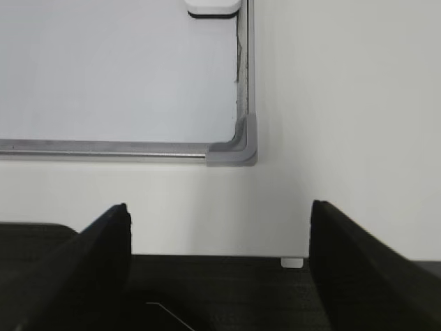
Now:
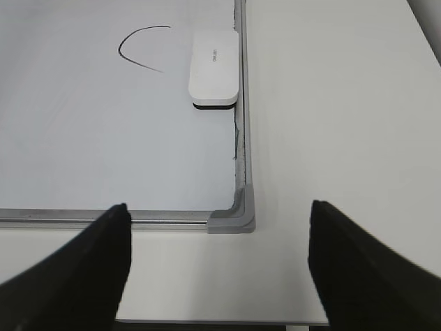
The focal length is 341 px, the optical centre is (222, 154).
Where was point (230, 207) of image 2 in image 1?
[230, 138]
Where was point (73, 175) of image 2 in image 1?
[55, 100]
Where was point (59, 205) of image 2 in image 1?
[44, 135]
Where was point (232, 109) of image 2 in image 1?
[234, 20]
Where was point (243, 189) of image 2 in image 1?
[244, 119]
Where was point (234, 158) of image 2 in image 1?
[236, 81]
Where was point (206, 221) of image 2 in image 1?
[205, 155]
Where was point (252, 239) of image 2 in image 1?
[253, 174]
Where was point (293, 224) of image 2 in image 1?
[298, 157]
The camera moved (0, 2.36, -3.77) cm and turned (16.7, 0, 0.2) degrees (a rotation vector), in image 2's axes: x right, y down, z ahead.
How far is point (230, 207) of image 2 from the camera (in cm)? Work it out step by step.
In image 1: (230, 138)
Lens distortion: small
With the camera's turn undone = (230, 138) rotated by (-16.7, 0, -0.2) degrees = (230, 239)
Parallax in y = 239 - 207 = 32 px
Pixels from centre = 239 - 154 = 85 px
Depth = (focal length · move down - pixels from centre · move ahead) / parallax = (341 · 2.36 - 85 · (-3.77)) / 32 = (804.76 - (-320.45)) / 32 = 1125.21 / 32 = 35.2 cm
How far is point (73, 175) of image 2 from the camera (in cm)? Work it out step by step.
In image 1: (55, 100)
Lens distortion: small
With the camera's turn undone = (55, 100) rotated by (-16.7, 0, -0.2) degrees = (56, 201)
Parallax in y = 201 - 175 = 26 px
Pixels from centre = 201 - 154 = 47 px
Depth = (focal length · move down - pixels from centre · move ahead) / parallax = (341 · 2.36 - 47 · (-3.77)) / 26 = (804.76 - (-177.19)) / 26 = 981.95 / 26 = 37.8 cm
